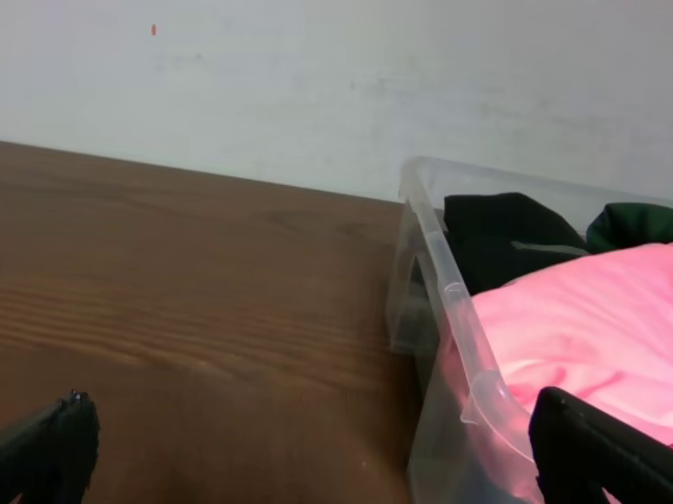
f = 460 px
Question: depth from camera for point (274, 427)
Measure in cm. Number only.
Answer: 28.8

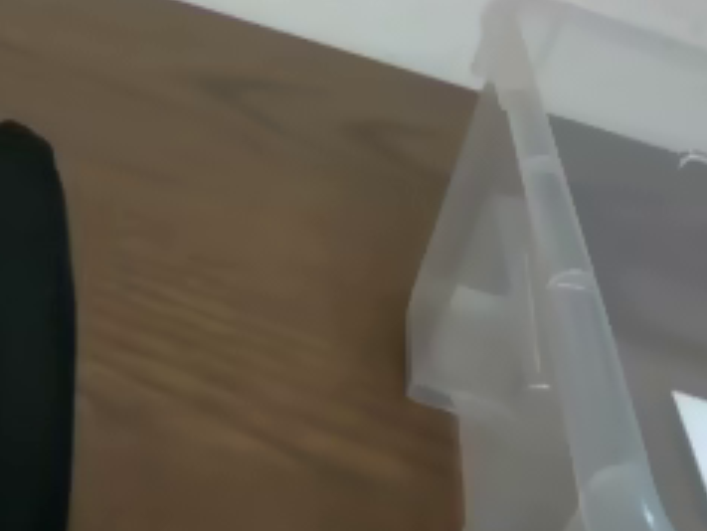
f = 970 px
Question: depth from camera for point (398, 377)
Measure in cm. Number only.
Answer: 38.7

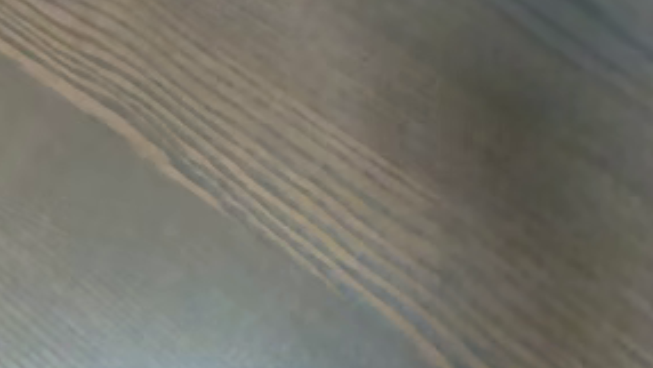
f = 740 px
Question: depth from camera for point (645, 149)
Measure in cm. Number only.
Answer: 45.2

